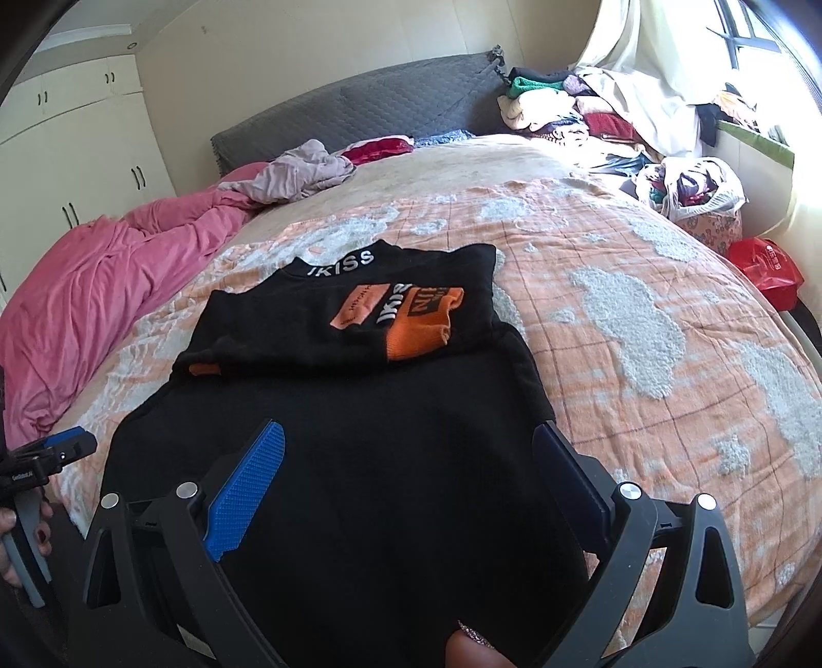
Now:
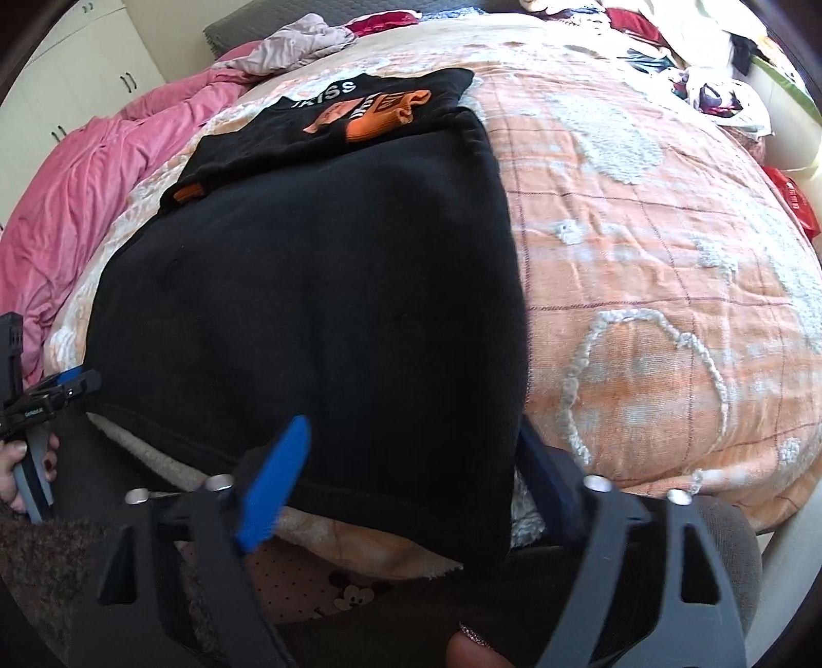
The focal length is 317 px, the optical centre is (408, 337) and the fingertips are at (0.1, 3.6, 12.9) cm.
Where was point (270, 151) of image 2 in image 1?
[300, 356]
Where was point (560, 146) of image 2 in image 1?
[603, 369]
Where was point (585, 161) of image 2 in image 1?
[625, 384]
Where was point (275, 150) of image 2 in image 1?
[304, 355]
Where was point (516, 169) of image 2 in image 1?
[568, 412]
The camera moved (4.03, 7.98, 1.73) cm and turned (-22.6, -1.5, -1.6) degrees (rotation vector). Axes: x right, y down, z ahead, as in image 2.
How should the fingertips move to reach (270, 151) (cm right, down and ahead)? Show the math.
Same point in image 1: (300, 356)
Lens distortion: too large to triangulate
Depth by eye ≈ 22.7 cm
Right of the camera ≈ -12.3 cm
Down from the camera ≈ -16.5 cm
Offset = (right, down, depth) - fingertips = (-12.3, -16.5, 22.7) - (0.1, 3.6, 12.9) = (-12.4, -20.1, 9.8) cm
Would the fingertips close on that exact spot? no
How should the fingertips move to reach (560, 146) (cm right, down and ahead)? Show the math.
Same point in image 1: (603, 369)
Lens distortion: too large to triangulate
Depth by eye ≈ 16.8 cm
Right of the camera ≈ 10.4 cm
Down from the camera ≈ -13.0 cm
Offset = (right, down, depth) - fingertips = (10.4, -13.0, 16.8) - (0.1, 3.6, 12.9) = (10.3, -16.6, 3.9) cm
Would the fingertips close on that exact spot? no
